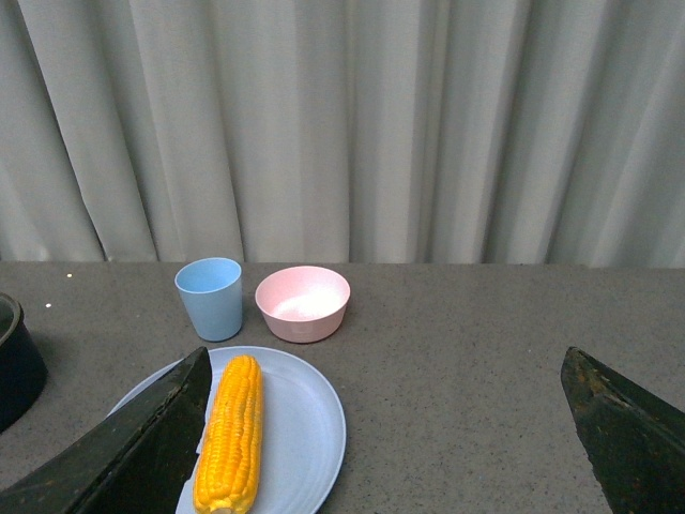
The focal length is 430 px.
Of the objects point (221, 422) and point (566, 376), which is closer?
point (566, 376)

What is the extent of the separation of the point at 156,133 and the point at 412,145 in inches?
13.71

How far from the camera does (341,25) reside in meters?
0.535

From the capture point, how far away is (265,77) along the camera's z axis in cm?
54.9

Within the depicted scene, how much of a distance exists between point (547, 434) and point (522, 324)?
0.172 metres

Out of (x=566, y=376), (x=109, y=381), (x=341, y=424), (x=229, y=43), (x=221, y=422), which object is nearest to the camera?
(x=566, y=376)

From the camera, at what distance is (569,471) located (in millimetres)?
372

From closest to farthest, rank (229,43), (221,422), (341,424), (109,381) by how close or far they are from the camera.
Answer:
(221,422) < (341,424) < (109,381) < (229,43)

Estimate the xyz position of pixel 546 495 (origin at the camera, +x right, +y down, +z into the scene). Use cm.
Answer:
(17.1, 19.6, 35.4)

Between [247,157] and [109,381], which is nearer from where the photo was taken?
[109,381]

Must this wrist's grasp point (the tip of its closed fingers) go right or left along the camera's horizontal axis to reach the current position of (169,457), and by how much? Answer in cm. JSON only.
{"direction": "left", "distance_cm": 4.0}

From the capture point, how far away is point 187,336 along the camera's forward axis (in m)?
0.538

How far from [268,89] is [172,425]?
0.547 meters

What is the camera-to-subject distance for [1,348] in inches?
16.06

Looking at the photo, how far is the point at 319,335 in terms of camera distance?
1.711ft

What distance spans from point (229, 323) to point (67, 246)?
1.195ft

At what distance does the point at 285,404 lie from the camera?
0.432 meters

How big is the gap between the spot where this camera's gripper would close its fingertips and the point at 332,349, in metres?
0.425

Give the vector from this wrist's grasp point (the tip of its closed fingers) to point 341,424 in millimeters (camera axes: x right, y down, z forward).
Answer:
(-9, 125, 286)

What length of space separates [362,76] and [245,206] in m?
0.255

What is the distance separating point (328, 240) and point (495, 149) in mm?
281

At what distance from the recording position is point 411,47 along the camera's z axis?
534 mm

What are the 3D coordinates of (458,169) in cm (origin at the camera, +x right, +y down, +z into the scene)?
(17.3, -13.9, 63.8)

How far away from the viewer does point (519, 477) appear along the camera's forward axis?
0.369 m

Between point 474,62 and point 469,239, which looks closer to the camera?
point 474,62

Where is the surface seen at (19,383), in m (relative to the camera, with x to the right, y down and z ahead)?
(-0.333, 0.126, 0.435)

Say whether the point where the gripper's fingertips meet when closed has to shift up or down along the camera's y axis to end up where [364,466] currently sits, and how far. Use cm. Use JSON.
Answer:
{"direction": "down", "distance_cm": 16.0}
